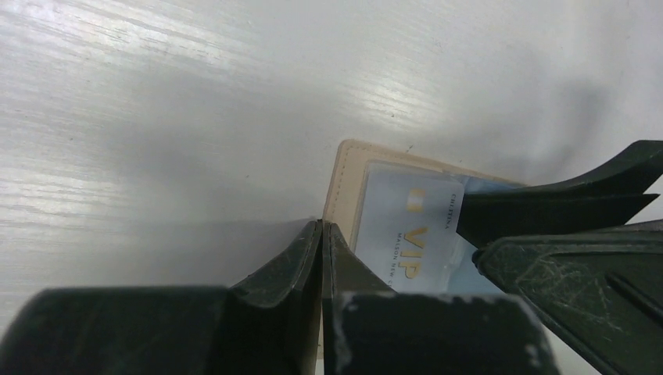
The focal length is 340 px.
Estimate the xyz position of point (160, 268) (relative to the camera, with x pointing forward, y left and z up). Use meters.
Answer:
(0.126, 0.066, -0.029)

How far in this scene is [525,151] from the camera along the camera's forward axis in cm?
20.8

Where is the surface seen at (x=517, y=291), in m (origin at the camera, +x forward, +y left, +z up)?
(0.107, -0.057, -0.032)

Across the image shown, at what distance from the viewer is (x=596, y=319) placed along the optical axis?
10.4 centimetres

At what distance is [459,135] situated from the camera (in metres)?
0.179

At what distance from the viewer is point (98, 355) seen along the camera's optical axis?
0.099 ft

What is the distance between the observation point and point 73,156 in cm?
10.6

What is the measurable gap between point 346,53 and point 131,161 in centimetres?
9.0

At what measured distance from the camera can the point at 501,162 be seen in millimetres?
200

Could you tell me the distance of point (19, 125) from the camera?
9.8cm

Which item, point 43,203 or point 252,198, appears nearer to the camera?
point 43,203

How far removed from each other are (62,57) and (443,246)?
174mm

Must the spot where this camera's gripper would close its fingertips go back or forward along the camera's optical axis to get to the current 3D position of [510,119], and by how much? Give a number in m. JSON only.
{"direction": "forward", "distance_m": 0.044}

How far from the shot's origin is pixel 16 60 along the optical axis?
9.5 cm

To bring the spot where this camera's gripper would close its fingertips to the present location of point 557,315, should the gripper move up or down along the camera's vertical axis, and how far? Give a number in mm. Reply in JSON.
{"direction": "down", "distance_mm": 22}

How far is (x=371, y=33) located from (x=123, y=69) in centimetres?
9.4

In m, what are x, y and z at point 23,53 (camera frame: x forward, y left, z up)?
(0.095, 0.088, 0.039)

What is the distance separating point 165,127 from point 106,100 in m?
0.018

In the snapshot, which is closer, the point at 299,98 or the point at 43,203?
the point at 43,203

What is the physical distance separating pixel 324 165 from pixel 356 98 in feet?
0.105

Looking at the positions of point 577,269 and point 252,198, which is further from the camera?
point 252,198

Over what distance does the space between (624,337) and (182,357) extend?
0.422ft

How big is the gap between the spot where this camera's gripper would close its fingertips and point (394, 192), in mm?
40

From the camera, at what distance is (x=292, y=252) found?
0.342 feet

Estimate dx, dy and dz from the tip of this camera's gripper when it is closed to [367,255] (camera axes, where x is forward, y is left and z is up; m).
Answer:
(0.014, -0.020, -0.014)
